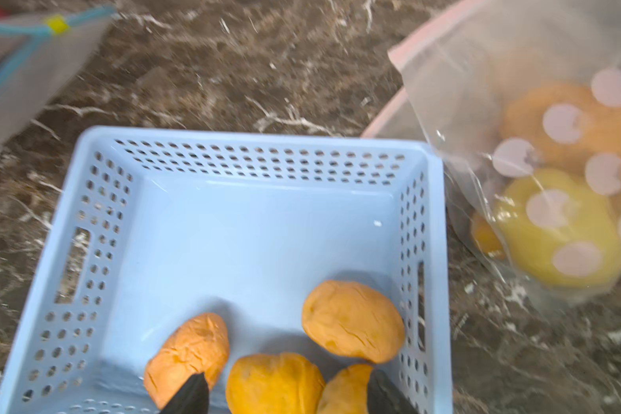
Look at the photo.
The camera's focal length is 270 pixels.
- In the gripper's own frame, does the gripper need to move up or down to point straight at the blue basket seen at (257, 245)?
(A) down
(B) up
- (A)
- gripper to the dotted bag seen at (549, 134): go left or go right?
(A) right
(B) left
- (A)
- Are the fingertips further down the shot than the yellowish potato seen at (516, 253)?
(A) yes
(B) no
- (A)
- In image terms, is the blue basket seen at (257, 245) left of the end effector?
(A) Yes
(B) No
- (A)
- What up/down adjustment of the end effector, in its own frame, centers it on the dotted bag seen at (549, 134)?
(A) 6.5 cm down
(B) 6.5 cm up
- (B)
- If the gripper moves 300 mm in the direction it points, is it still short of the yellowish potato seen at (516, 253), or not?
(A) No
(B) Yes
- (A)
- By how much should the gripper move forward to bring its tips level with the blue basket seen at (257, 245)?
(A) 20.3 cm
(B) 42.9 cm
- (A)
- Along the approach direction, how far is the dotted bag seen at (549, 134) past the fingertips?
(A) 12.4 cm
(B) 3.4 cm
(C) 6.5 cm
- (A)
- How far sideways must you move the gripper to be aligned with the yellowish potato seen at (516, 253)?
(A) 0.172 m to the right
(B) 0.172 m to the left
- (A)
